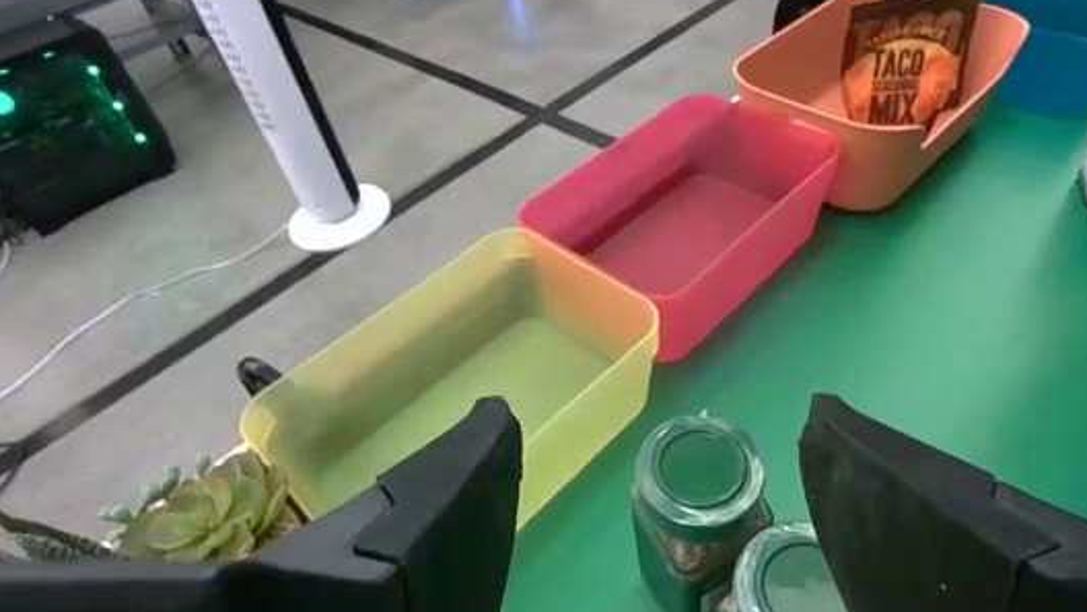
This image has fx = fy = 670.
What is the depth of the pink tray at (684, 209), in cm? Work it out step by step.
True span ~ 14.0 cm
Edge pixels: (631, 133), (768, 275)
Span in pixels = sqrt((768 - 631)**2 + (275 - 133)**2) = 197 px
Depth = focal length * true span / span in pixels = 670 * 14.0 / 197 = 47.6 cm
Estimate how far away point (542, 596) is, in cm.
31.4
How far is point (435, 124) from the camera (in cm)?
233.4
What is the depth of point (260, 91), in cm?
165.7
